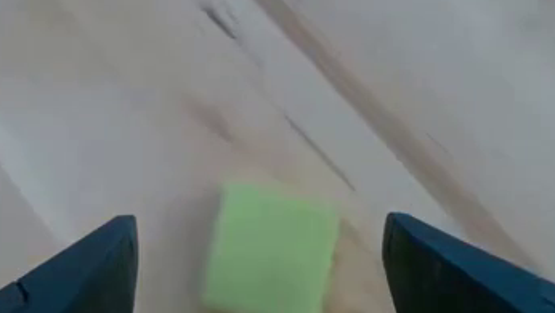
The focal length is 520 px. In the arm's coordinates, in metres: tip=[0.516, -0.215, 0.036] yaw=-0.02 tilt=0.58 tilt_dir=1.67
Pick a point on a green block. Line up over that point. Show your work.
Green block: pixel (276, 231)
Spot straight below the gripper: (266, 239)
Error right in the image ≈ 0.002 m
Error up in the image ≈ 0.002 m
Image right, in the arm's axes = (cos(yaw), sin(yaw)) = (cos(-0.02), sin(-0.02)) = (1.000, -0.020)
Image up, in the arm's axes = (-sin(yaw), cos(yaw)) = (0.020, 1.000)
Move = error right × image right + error up × image up = 0.002 × (1.000, -0.020) + 0.002 × (0.020, 1.000) = (0.002, 0.002) m
Goal = tip + move = (0.516, -0.215) + (0.002, 0.002) = (0.518, -0.213) m
Length of the move = √(0.002² + 0.002²) = 0.003 m
Lined up already (within 0.02 m)? 0.003 < 0.02, so yes
